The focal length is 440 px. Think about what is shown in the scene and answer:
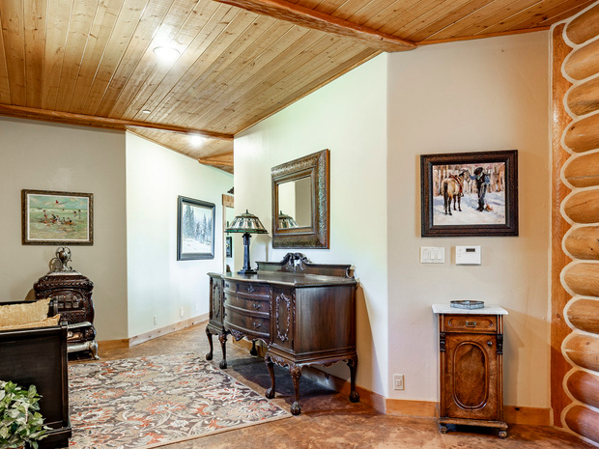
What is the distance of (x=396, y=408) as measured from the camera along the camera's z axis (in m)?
3.20

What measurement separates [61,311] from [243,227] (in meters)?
2.25

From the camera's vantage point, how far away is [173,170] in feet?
22.4

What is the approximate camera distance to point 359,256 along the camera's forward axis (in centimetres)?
361

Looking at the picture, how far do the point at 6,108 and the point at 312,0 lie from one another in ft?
12.5

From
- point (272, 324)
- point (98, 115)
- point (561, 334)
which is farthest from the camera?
point (98, 115)

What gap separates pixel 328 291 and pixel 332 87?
71.7 inches

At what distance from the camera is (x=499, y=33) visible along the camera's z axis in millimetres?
3188

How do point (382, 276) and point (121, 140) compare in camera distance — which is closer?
point (382, 276)

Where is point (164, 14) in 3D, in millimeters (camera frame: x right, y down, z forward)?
(-878, -1360, 3022)

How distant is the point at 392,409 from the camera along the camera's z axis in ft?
10.5

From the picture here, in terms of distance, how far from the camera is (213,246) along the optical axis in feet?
26.0

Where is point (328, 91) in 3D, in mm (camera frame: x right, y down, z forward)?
(269, -1182, 4070)

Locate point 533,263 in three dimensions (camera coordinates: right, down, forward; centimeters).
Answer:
(163, 28, 304)

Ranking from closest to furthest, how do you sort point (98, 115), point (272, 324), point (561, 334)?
point (561, 334), point (272, 324), point (98, 115)

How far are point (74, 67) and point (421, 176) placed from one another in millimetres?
3034

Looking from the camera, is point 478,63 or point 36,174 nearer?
point 478,63

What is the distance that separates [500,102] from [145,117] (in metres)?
3.91

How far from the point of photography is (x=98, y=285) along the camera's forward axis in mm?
5450

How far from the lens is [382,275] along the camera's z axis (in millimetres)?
3345

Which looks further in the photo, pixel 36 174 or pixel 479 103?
pixel 36 174

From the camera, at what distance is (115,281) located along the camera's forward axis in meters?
5.55

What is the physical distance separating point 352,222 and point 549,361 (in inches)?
69.4
